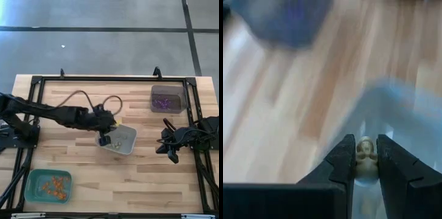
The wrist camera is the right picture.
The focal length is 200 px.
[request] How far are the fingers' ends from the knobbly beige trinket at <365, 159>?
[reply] 14 millimetres away.
